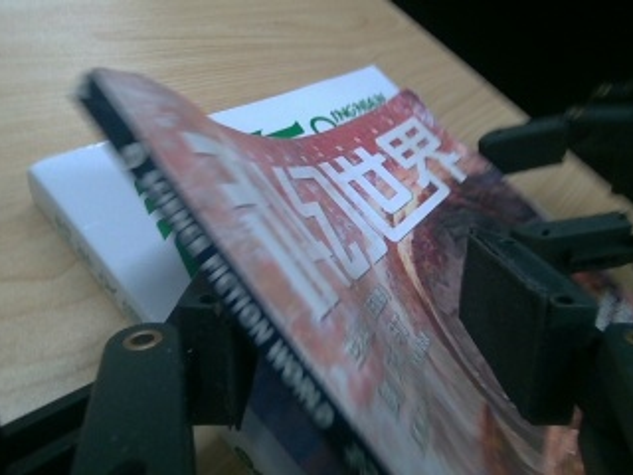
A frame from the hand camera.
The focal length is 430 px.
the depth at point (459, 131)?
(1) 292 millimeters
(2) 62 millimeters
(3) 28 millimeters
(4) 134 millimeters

1

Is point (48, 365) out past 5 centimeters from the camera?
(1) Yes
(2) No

1

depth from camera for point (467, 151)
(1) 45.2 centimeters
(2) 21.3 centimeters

2

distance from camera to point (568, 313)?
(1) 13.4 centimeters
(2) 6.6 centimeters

2

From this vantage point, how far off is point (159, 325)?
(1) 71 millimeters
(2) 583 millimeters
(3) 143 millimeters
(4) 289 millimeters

1

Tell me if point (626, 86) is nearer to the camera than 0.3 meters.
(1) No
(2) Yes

2

